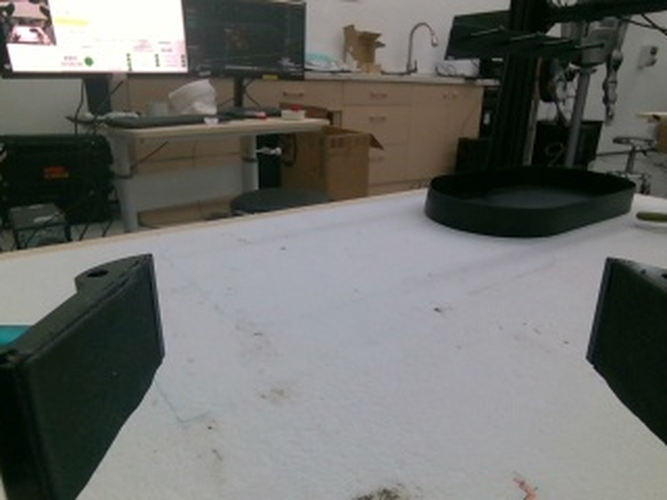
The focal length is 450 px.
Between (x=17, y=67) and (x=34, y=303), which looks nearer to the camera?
(x=34, y=303)

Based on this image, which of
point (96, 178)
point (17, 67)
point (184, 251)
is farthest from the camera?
point (96, 178)

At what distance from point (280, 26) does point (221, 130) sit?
512 millimetres

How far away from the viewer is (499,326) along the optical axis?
0.277 metres

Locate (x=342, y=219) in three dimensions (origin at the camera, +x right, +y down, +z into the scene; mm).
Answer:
(10, -34, 500)

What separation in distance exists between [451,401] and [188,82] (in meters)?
1.846

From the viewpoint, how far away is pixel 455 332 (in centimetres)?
26.8

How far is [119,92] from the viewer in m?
1.672

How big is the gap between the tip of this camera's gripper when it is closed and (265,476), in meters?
0.093

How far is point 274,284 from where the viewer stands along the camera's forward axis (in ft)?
1.077

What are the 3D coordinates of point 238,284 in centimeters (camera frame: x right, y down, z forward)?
(-6.9, 2.5, 32.6)

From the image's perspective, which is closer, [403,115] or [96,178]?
[96,178]

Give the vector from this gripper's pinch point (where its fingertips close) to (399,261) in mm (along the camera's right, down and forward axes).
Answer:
(46, 3, 271)

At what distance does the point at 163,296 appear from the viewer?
0.989 feet

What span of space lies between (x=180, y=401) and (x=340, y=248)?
23.8 cm

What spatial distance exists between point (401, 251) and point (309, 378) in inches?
8.25

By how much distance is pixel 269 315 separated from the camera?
281 mm

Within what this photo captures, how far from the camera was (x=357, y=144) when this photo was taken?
219.9cm

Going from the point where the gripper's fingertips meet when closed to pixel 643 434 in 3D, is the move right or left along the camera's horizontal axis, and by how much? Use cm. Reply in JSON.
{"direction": "right", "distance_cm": 11.9}

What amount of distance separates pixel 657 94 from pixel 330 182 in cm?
255.1

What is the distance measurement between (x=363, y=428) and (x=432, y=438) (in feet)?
0.091

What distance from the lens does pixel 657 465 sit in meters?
0.171

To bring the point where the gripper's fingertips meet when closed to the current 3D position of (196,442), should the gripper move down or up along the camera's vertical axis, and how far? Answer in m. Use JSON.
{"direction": "down", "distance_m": 0.068}

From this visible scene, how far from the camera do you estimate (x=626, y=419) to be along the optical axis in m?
0.196

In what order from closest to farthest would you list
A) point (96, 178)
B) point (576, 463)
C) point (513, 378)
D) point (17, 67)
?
point (576, 463) → point (513, 378) → point (17, 67) → point (96, 178)

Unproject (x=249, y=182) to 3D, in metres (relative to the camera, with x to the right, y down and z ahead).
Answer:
(-0.394, -0.317, 2.103)

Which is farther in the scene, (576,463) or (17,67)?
(17,67)
